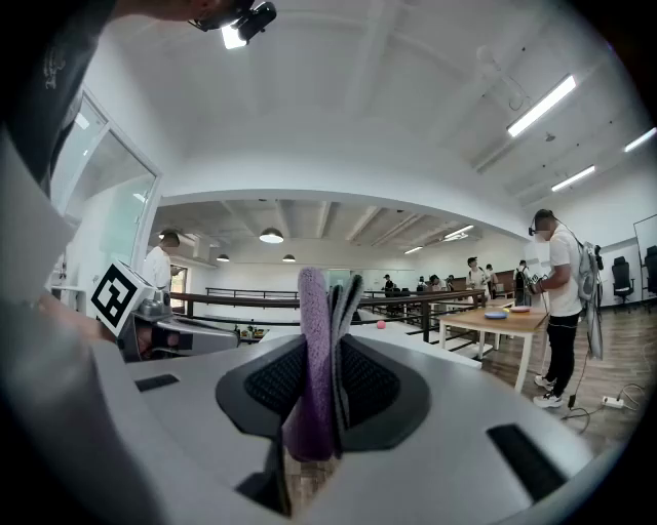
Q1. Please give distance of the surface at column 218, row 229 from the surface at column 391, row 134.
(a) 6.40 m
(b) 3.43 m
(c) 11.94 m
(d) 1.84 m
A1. a

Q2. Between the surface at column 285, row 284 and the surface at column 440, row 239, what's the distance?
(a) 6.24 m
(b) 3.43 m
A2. a

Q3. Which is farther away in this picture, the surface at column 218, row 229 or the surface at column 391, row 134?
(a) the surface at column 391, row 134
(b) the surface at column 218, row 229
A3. b

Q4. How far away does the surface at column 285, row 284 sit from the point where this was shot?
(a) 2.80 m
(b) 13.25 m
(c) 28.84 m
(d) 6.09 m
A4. d

